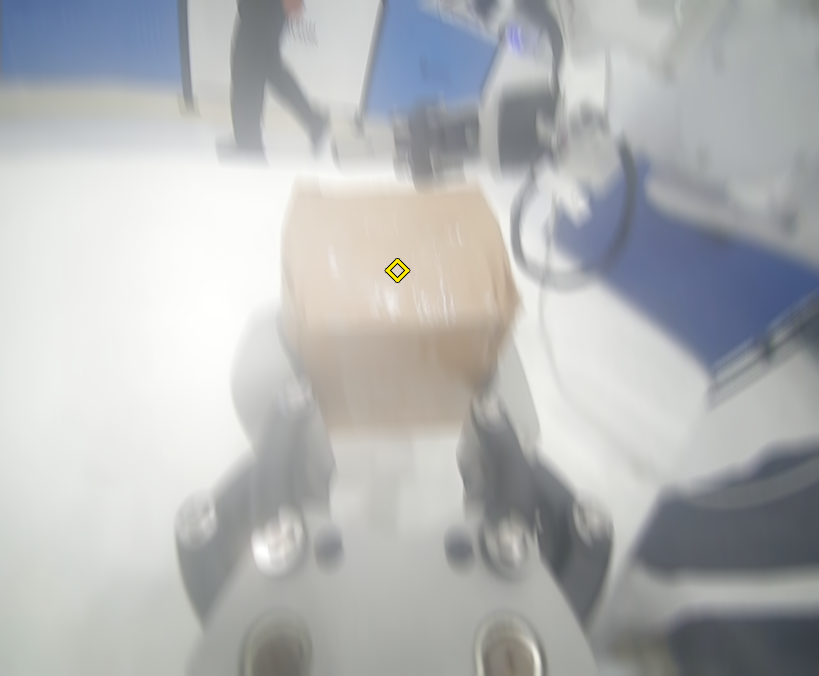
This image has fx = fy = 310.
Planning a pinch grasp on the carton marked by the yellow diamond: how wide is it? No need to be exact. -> 3 inches
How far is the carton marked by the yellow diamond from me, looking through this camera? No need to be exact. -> 4 inches
